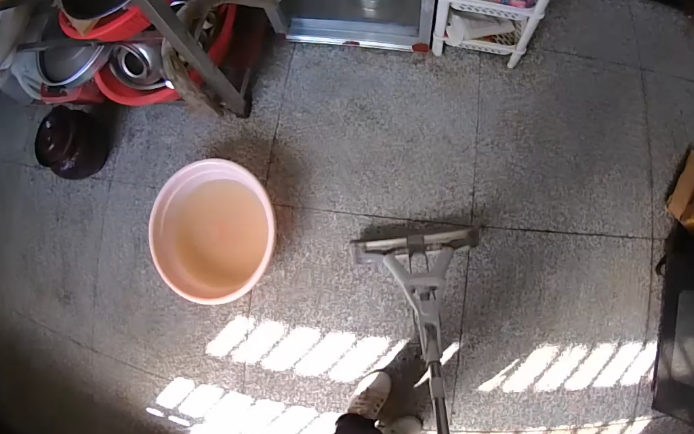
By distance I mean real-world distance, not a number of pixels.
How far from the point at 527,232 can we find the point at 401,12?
0.830 m

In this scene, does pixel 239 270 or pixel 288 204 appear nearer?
pixel 239 270

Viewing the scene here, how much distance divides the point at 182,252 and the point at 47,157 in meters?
0.617

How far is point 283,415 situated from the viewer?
1147 mm

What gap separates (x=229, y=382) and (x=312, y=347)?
299mm

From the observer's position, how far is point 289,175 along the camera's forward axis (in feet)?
4.065

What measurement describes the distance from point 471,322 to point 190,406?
92.3cm

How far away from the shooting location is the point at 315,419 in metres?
1.128

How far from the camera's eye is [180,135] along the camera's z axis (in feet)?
4.287

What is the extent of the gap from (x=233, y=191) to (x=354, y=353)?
0.550 m

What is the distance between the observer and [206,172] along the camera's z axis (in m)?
1.082

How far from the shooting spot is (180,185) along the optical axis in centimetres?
106.8

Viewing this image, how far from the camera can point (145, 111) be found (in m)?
1.334

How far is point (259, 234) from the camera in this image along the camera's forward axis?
1.052m

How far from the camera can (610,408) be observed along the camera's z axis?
3.359 ft

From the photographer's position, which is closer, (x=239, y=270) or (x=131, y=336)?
(x=239, y=270)

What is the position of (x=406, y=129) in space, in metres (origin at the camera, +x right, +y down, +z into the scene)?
(0.175, -0.259, 1.205)

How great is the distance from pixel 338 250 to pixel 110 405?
3.437ft

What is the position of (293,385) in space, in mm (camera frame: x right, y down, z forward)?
(-166, 493, 1150)

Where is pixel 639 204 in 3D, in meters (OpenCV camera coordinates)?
(0.920, -0.018, 1.086)
